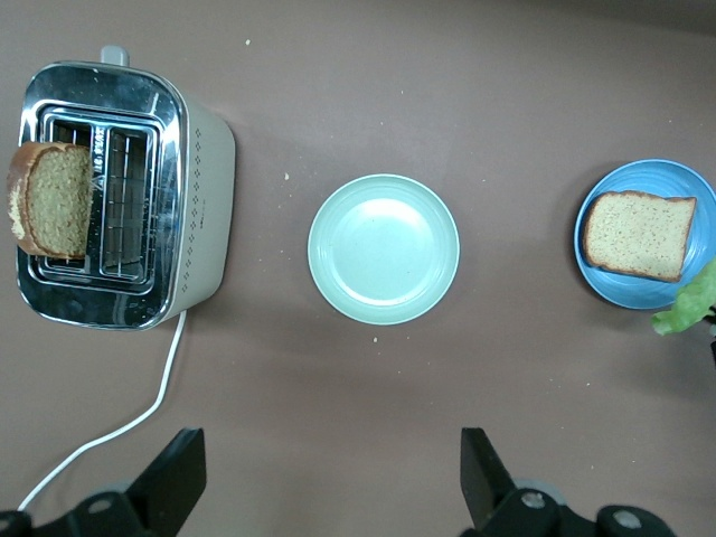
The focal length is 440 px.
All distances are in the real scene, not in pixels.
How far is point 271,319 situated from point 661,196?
21.92 inches

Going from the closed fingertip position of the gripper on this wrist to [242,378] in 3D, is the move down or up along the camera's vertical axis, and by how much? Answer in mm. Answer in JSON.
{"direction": "down", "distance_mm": 88}

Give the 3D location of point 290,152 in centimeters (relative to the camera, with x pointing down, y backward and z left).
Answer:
(-16.0, -57.6, 9.5)

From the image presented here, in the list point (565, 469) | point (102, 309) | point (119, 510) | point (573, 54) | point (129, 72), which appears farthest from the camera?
point (565, 469)

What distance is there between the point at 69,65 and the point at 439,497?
0.689 metres

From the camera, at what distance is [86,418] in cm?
61.9

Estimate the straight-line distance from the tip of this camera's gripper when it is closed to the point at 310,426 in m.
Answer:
0.489

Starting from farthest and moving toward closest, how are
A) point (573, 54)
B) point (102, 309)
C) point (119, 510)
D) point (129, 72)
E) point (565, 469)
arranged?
point (565, 469)
point (573, 54)
point (102, 309)
point (129, 72)
point (119, 510)

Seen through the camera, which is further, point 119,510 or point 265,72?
point 265,72

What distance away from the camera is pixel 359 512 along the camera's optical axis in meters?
0.640

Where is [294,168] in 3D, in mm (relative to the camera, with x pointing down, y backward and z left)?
(-140, -578, 89)

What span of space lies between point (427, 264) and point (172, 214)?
325 millimetres

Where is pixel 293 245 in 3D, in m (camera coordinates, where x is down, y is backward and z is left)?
(-0.037, -0.590, 0.093)

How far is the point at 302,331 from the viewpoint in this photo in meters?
0.605

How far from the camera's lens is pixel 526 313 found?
604 millimetres

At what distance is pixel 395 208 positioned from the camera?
22.73 inches

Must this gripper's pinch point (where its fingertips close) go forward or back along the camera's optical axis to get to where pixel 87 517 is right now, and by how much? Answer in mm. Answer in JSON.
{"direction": "back", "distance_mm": 65}

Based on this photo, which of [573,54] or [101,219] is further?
[573,54]

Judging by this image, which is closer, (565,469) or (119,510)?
(119,510)

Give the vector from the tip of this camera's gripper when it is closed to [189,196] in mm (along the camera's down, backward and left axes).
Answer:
(-137, -258, 158)

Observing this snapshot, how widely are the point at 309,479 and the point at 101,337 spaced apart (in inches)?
14.17

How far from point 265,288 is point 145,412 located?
0.253 metres

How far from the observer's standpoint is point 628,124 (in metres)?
0.573

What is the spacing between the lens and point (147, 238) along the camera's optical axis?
0.409 metres

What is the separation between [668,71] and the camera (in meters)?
0.565

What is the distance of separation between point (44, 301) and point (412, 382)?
0.446 m

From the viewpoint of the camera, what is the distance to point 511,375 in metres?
0.615
